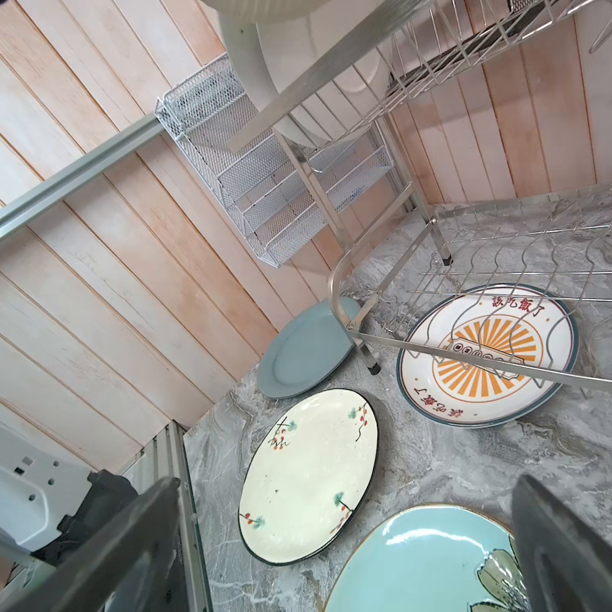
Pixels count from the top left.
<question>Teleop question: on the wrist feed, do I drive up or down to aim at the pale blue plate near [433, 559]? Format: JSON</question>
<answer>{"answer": "down"}</answer>
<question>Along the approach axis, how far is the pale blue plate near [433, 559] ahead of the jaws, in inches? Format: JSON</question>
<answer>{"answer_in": 4.0}</answer>
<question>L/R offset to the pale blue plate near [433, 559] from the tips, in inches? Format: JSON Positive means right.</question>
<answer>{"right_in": 2.8}</answer>
